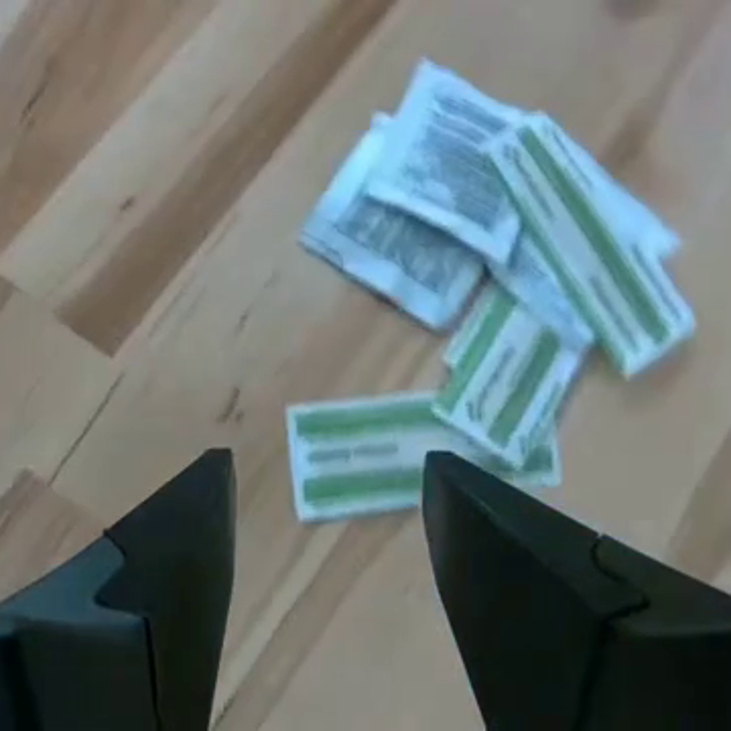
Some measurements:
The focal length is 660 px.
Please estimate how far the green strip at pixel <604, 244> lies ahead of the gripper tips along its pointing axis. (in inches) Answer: 5 inches.
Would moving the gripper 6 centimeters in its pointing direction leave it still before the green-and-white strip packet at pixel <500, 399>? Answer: yes
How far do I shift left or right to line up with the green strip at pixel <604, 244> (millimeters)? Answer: It comes to 99 millimeters right.
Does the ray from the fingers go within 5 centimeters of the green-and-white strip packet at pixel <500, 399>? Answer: no
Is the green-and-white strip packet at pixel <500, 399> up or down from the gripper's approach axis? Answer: It's down.
